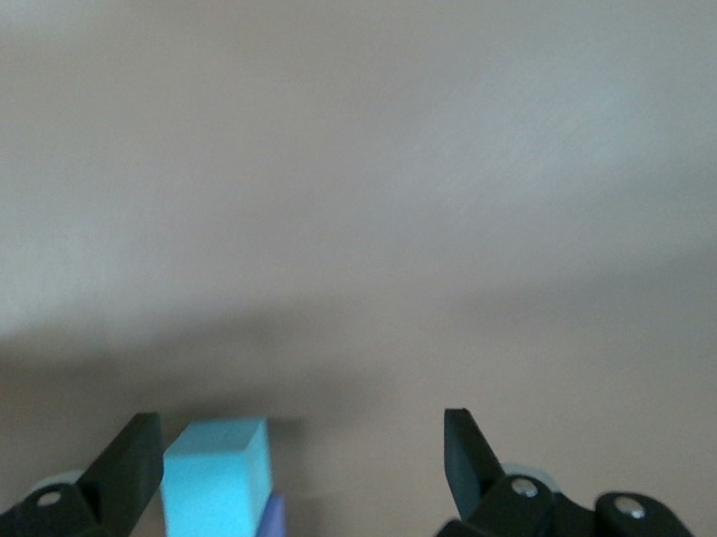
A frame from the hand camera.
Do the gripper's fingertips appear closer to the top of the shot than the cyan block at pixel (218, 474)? Yes.
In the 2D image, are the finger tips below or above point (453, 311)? Below.
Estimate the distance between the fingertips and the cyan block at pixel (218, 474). Approximately 7.2 inches.
